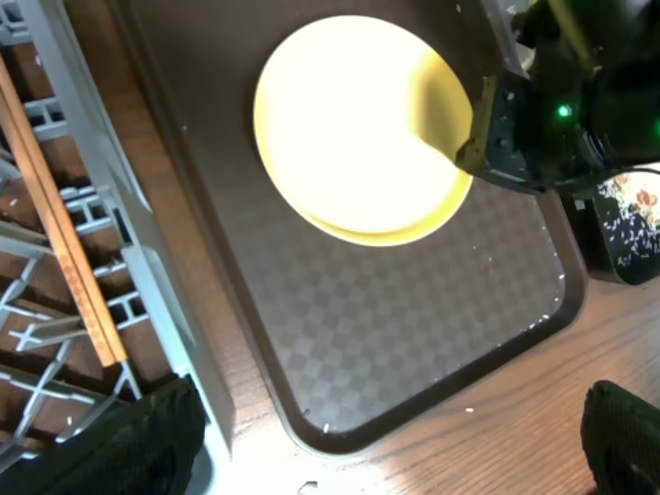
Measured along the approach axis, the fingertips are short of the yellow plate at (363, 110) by 31 centimetres.
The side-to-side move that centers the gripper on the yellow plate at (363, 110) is 2 centimetres to the left.
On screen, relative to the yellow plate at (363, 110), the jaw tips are lower.
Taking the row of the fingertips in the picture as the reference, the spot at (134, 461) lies below it.
